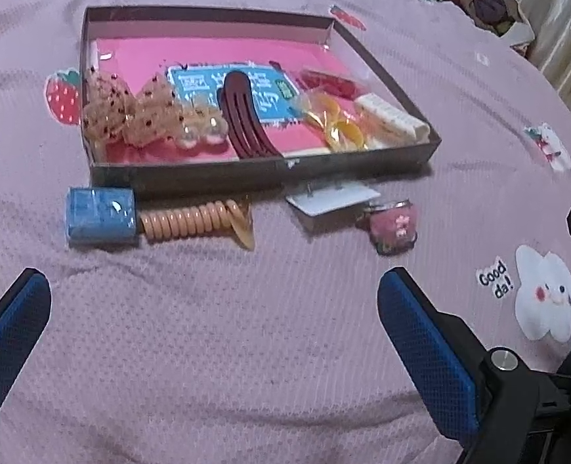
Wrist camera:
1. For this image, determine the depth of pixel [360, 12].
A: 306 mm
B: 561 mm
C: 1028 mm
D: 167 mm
B
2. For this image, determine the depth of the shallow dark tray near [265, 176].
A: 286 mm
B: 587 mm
A
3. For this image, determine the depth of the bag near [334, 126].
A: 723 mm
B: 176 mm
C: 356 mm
C
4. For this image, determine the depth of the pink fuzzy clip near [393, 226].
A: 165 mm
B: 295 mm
B
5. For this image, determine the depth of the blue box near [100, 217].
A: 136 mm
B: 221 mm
B
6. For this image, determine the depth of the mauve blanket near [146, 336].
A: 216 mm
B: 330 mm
A
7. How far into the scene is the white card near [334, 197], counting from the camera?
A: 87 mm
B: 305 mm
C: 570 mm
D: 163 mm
B
